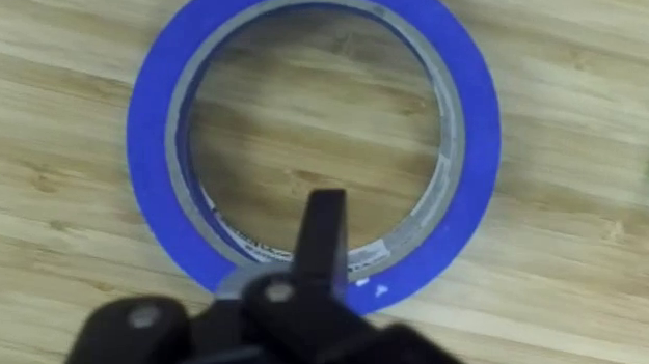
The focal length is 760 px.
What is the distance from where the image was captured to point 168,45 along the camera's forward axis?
0.680 feet

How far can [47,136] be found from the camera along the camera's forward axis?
0.756 feet

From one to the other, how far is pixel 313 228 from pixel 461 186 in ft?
0.274

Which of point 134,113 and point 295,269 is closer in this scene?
point 295,269

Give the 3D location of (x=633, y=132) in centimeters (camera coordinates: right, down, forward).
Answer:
(9.9, -1.6, 23.3)

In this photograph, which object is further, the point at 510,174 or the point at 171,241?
the point at 510,174

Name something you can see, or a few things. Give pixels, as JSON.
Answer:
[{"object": "blue ring", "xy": [483, 132]}]

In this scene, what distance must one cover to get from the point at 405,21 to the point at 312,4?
2.6 centimetres

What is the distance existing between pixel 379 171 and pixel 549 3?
74 millimetres

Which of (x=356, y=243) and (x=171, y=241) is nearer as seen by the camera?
(x=171, y=241)

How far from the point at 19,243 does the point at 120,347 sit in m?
0.143

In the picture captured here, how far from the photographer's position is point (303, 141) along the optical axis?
23.2 centimetres

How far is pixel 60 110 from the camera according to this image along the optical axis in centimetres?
22.9

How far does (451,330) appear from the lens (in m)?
0.243

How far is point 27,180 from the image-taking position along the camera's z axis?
0.763ft

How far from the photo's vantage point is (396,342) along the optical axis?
97mm

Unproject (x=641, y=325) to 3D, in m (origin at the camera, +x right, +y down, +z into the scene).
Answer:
(0.104, 0.047, 0.244)

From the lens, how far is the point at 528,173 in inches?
9.24
